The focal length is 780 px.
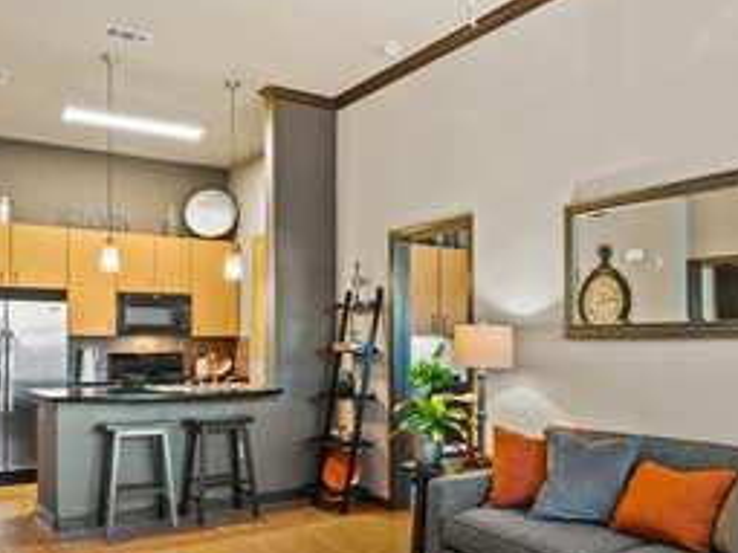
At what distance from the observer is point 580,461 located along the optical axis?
3.43m

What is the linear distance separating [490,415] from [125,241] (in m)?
4.41

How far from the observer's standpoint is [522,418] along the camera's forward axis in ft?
14.5

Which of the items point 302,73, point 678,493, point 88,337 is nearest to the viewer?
point 678,493

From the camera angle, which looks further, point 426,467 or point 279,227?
point 279,227

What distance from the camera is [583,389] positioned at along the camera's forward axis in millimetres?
4043

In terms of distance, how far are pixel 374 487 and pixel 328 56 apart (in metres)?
3.19

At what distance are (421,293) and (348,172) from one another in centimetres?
132

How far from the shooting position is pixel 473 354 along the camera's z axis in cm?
435

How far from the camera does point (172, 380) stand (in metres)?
7.91

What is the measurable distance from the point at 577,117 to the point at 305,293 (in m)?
2.89

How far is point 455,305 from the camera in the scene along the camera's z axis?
7222 millimetres

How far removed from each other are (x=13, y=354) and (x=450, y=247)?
3.92 metres

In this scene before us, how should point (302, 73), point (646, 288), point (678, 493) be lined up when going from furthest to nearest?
point (302, 73) > point (646, 288) > point (678, 493)

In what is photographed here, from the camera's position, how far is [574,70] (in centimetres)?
422

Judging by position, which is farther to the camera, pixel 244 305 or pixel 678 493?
pixel 244 305

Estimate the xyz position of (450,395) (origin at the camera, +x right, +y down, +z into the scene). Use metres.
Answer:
(0.57, 0.81, 5.15)

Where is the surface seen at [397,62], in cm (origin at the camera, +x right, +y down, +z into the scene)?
(24, -148, 565)

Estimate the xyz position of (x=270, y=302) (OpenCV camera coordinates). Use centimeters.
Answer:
(-74, 23, 624)

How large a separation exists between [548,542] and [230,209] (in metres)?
6.04

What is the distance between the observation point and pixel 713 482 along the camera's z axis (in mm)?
2912

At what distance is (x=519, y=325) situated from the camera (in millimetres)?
4525

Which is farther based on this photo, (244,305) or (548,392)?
(244,305)
